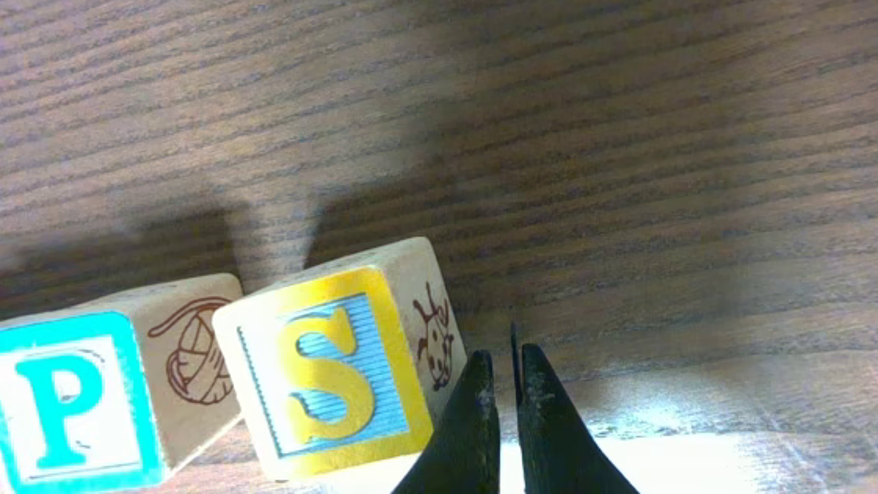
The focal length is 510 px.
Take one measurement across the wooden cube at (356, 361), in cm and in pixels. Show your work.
Real size ≈ 3.8 cm
Edges: (238, 399), (457, 330)
Apparent size = √((457 − 238)² + (399 − 330)²) = 230 px
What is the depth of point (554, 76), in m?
0.099
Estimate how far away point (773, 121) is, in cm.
9.5
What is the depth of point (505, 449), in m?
0.064
